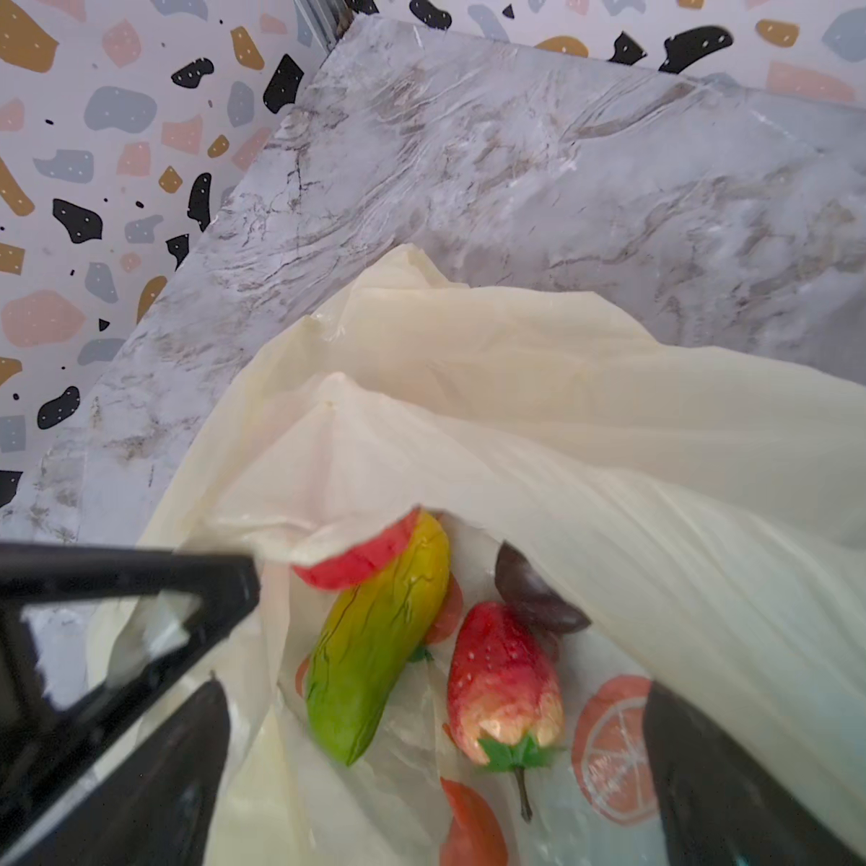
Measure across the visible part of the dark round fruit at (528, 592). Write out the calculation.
Actual span ≈ 5.1 cm
Edge pixels: (495, 561), (571, 634)
Apparent span = √((571 − 495)² + (634 − 561)²) = 105 px
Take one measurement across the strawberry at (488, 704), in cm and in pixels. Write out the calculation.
Actual span ≈ 5.5 cm
Edge pixels: (447, 695), (564, 722)
Apparent span = √((564 − 447)² + (722 − 695)²) = 120 px
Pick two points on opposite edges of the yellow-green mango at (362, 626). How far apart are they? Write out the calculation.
Actual span ≈ 5.2 cm
Edge pixels: (331, 611), (418, 655)
Apparent span = √((418 − 331)² + (655 − 611)²) = 97 px
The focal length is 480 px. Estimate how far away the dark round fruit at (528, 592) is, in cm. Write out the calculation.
Depth = focal length × actual span ÷ apparent span = 480 × 5.1 ÷ 105 = 23.3 cm
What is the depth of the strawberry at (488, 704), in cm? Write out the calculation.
Depth = focal length × actual span ÷ apparent span = 480 × 5.5 ÷ 120 = 22.0 cm
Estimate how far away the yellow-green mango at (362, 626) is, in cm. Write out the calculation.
Depth = focal length × actual span ÷ apparent span = 480 × 5.2 ÷ 97 = 25.7 cm
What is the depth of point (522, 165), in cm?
37.1
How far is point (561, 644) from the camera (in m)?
0.260
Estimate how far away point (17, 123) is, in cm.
38.7
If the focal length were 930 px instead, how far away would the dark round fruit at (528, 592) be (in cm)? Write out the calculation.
Depth = focal length × actual span ÷ apparent span = 930 × 5.1 ÷ 105 = 45.2 cm
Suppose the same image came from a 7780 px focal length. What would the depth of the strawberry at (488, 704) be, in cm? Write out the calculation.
Depth = focal length × actual span ÷ apparent span = 7780 × 5.5 ÷ 120 = 356.6 cm
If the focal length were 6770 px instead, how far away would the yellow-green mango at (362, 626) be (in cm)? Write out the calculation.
Depth = focal length × actual span ÷ apparent span = 6770 × 5.2 ÷ 97 = 362.9 cm
